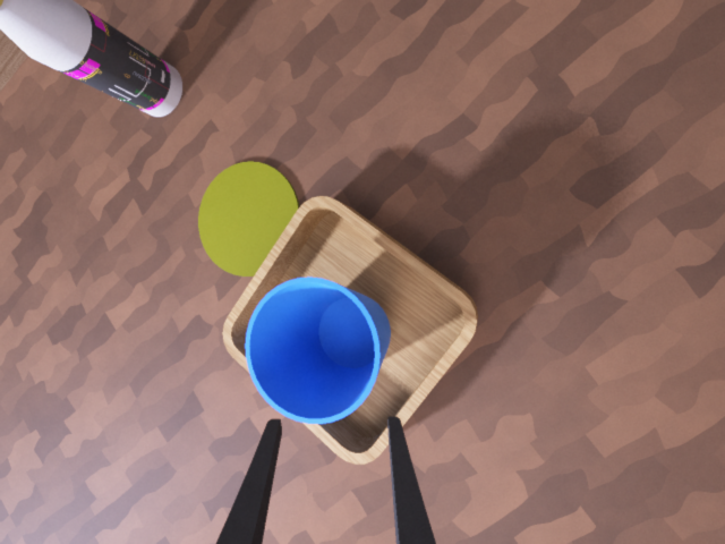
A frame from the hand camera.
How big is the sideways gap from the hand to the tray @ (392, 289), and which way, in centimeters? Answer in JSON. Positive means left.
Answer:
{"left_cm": -3.5}
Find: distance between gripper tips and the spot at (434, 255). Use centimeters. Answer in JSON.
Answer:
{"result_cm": 19.7}
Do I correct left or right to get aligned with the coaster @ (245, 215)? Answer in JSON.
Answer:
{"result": "left"}
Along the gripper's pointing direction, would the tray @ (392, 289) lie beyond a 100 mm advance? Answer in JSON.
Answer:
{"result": true}
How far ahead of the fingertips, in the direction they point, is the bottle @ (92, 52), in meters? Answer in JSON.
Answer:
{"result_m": 0.244}
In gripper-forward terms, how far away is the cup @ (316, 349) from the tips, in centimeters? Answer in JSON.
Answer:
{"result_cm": 15.8}
